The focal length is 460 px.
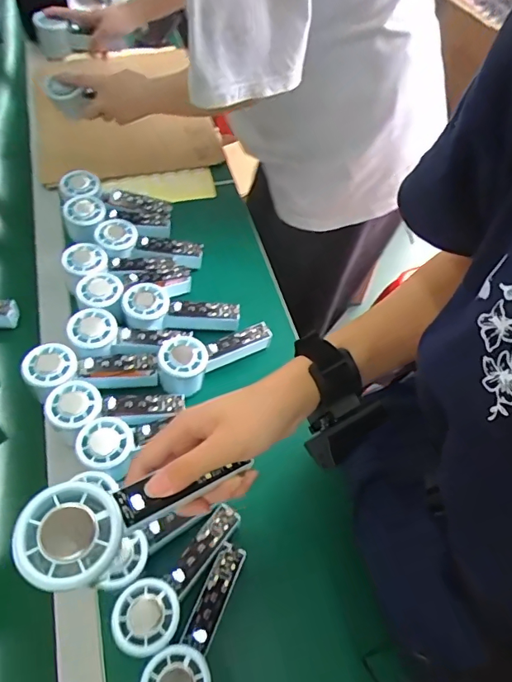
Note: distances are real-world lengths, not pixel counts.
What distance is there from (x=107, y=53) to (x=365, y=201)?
0.593 metres

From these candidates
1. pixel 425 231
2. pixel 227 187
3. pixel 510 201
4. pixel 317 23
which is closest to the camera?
pixel 510 201

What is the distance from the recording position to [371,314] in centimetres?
35.4

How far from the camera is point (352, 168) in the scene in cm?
68.3

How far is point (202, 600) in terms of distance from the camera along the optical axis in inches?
16.75

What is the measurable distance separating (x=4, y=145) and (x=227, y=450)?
2.419 feet

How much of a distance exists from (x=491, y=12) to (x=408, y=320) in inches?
92.56

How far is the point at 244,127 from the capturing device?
738mm

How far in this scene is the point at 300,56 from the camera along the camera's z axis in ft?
1.794

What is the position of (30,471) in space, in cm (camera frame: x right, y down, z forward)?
(-26.7, 15.5, 54.9)

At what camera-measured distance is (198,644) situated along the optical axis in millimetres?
403

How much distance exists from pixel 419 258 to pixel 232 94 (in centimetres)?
106.4

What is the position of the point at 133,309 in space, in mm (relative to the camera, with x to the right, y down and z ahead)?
(-152, -39, 575)

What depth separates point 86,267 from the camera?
605 millimetres

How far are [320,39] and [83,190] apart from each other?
1.242 ft

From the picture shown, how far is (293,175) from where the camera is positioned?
76.0 cm

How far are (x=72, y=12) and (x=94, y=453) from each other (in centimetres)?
82.5

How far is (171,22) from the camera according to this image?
1.007 m

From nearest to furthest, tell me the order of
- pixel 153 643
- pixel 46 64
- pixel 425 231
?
pixel 425 231, pixel 153 643, pixel 46 64

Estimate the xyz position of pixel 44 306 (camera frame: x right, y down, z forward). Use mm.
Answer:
(-356, -58, 780)

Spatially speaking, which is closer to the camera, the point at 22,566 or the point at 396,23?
the point at 22,566

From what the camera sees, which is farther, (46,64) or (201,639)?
(46,64)

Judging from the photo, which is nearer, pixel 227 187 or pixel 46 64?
pixel 227 187
